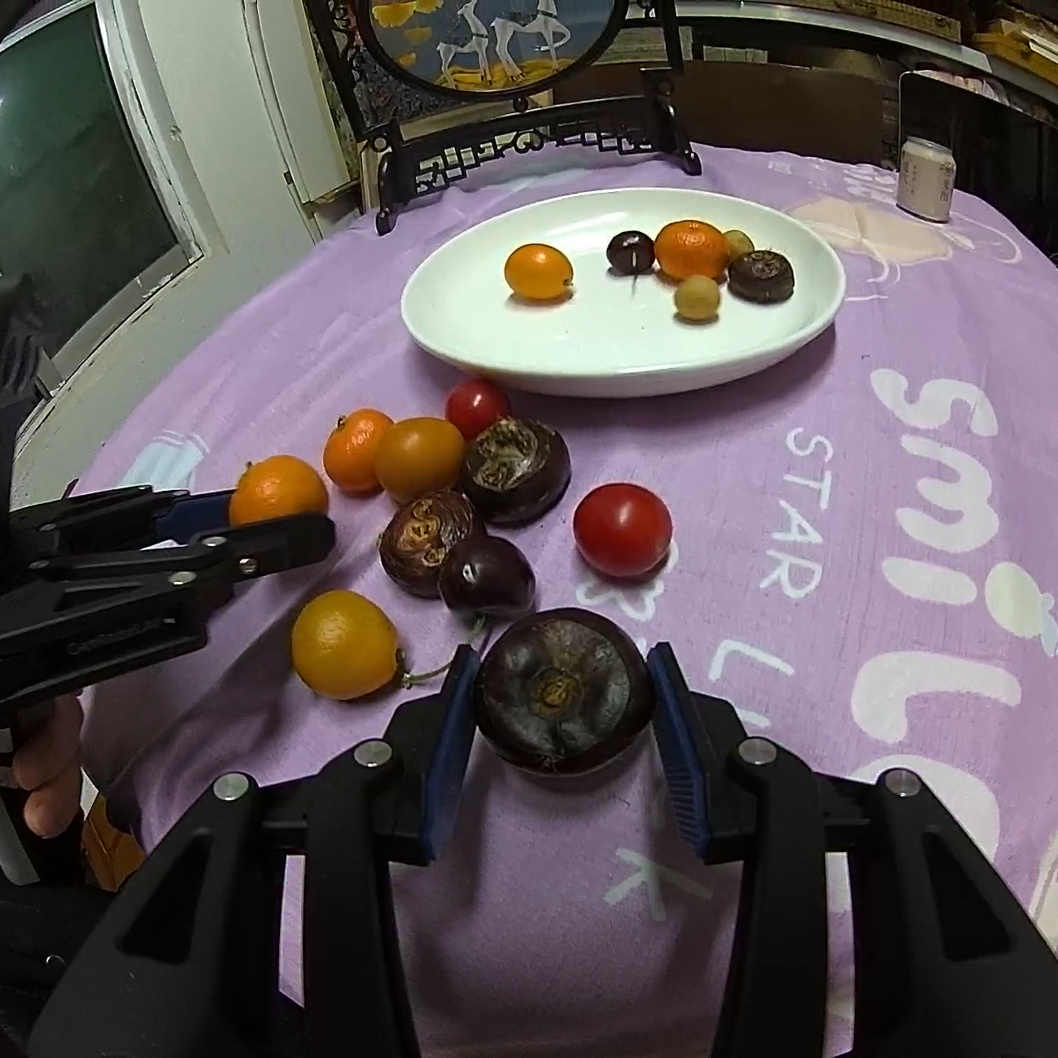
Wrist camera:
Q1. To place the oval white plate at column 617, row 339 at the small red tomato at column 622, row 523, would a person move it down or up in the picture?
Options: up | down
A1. down

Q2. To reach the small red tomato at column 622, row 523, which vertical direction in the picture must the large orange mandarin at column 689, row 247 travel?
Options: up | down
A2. down

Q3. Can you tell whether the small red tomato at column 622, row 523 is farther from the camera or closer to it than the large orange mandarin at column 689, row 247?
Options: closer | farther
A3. closer

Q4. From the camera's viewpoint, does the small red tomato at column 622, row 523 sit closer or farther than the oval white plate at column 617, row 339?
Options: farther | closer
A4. closer

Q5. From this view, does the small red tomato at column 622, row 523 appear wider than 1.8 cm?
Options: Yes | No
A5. Yes

